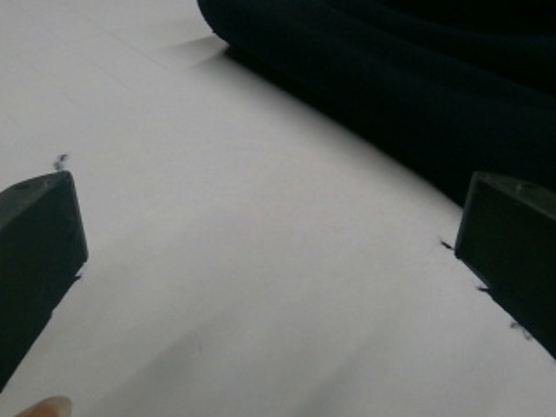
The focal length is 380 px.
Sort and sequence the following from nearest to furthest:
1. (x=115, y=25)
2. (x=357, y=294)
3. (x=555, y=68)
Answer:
1. (x=357, y=294)
2. (x=555, y=68)
3. (x=115, y=25)

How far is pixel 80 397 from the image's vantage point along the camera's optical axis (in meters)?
0.10

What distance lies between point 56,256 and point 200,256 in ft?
0.23

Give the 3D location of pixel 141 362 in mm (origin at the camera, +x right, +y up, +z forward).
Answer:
(-42, -47, 112)

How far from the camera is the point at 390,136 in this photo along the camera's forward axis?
0.21 meters

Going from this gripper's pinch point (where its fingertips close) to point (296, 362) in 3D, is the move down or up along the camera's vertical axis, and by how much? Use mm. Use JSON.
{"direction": "down", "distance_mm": 54}

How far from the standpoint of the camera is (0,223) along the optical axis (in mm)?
59

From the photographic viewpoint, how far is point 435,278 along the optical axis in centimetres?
15.4

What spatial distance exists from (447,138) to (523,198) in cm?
13.7

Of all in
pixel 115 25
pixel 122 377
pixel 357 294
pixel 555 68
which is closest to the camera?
pixel 122 377

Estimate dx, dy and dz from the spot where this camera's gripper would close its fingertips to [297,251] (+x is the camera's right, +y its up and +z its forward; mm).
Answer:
(10, -21, 44)

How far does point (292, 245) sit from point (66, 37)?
0.691 feet

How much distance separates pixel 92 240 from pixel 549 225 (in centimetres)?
13.6

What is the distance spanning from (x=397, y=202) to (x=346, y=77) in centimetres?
8.2

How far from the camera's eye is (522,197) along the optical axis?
7.1 centimetres

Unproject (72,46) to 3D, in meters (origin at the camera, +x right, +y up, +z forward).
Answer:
(-0.132, 0.104, 0.231)

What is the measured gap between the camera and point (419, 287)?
5.91 inches

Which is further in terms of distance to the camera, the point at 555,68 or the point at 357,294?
the point at 555,68

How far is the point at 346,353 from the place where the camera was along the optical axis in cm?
12.6

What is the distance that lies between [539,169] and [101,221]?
19.6cm

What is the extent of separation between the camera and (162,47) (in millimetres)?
248

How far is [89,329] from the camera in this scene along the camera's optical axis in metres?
0.12

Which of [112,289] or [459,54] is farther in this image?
[459,54]

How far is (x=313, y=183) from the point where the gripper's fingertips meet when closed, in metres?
0.07

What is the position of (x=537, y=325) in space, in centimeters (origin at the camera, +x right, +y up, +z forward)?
(4.5, -2.0, 6.8)

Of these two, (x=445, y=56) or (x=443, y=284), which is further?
(x=445, y=56)

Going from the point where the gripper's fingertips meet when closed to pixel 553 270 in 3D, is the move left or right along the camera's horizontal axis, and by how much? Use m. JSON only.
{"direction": "right", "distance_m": 0.048}
